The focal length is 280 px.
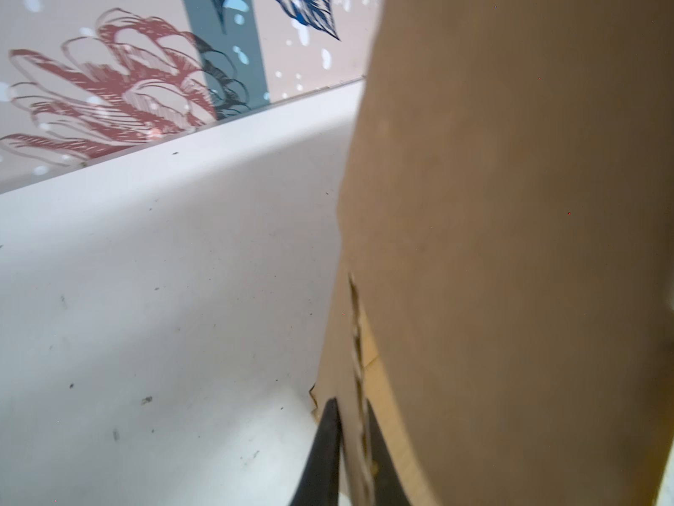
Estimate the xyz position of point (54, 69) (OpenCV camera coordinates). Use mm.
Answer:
(-284, -173, 293)

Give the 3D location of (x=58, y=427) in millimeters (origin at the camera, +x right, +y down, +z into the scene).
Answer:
(-188, 110, 201)

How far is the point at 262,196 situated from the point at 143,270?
0.437 feet

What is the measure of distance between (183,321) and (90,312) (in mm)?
74

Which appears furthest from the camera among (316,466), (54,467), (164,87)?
(164,87)

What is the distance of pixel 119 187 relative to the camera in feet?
1.025

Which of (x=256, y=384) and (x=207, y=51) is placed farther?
(x=207, y=51)

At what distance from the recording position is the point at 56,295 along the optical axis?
24.6 cm

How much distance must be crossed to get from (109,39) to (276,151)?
195mm

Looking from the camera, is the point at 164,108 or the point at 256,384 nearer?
the point at 256,384

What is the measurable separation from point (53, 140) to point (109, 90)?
80 mm

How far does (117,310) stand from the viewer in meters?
0.245

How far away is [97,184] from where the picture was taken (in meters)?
0.311

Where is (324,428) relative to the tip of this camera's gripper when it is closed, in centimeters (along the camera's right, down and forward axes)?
(-0.7, -0.4, -1.8)

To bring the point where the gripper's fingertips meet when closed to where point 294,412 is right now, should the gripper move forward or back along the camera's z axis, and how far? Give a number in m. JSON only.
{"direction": "forward", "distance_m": 0.122}

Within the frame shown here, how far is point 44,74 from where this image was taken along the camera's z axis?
29.1 cm

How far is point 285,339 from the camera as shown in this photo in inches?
9.65

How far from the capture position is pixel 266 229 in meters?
0.304

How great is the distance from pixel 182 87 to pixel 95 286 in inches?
10.08

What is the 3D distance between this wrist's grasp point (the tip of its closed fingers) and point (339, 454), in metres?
0.019

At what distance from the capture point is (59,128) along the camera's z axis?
0.324 metres

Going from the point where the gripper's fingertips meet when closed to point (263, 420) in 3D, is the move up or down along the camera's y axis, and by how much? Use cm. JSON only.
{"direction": "down", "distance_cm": 6.6}

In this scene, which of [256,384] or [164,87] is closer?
[256,384]

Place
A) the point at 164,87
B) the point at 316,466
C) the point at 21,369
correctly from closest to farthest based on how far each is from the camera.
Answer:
the point at 316,466 < the point at 21,369 < the point at 164,87

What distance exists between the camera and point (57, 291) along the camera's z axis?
0.248 metres

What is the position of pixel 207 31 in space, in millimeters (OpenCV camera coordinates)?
(-159, -255, 350)

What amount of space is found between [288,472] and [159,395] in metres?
0.108
